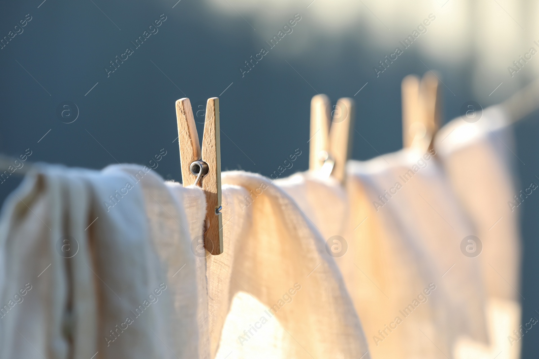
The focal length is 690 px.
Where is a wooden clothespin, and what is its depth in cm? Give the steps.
Pixel: (202, 165)
Edge pixels: (187, 98), (217, 253)
Size in the image = √((217 − 187)² + (253 − 98)²) = 158 px
Real size ≈ 7.1 cm
Depth = focal length × real size / size in the image = 690 × 7.1 / 158 = 31.0 cm
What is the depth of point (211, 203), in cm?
31.2
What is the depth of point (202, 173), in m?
0.31
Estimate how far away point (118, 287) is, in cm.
26.9
